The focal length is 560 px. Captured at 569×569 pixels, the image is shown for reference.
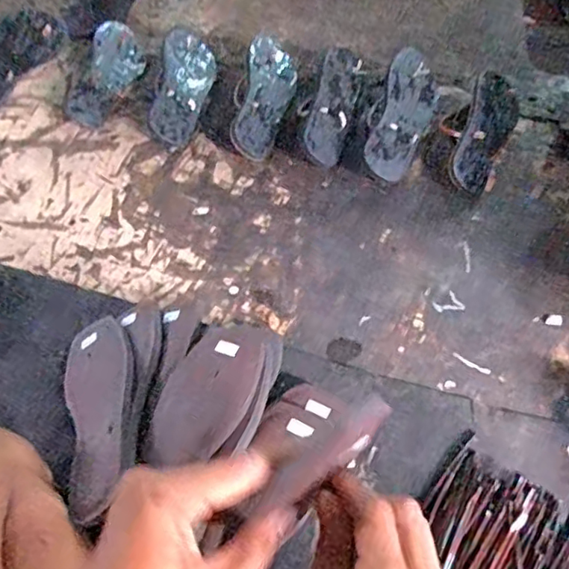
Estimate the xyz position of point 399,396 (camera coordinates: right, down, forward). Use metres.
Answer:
(0.126, 0.123, 0.616)

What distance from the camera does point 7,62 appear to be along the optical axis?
3.174ft

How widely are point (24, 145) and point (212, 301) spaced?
1.443ft

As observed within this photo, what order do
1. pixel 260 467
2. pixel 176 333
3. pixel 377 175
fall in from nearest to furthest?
pixel 260 467
pixel 176 333
pixel 377 175

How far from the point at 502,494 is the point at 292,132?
0.58 m

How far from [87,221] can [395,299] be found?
0.45 m

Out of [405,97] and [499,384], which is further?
[405,97]

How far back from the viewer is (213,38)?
3.328 feet

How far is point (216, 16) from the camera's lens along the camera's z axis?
3.571 feet

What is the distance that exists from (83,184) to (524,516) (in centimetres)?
71.9

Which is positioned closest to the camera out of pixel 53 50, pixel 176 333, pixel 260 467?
pixel 260 467

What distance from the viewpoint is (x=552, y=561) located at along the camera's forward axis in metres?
0.51

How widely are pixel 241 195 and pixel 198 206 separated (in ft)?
0.21

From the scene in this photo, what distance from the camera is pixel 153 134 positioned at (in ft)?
2.87

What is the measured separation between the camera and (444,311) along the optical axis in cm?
68.4

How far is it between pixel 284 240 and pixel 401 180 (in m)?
0.19

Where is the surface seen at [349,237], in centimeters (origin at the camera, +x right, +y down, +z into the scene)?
(8.9, -6.4, 76.3)

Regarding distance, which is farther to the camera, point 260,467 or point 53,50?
point 53,50

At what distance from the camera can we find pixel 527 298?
67.7cm

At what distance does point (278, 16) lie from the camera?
1074 millimetres

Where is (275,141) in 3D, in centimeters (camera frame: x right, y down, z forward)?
(-1.3, -21.9, 86.3)

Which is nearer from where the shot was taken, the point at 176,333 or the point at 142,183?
the point at 176,333

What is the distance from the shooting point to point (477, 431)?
0.58 metres
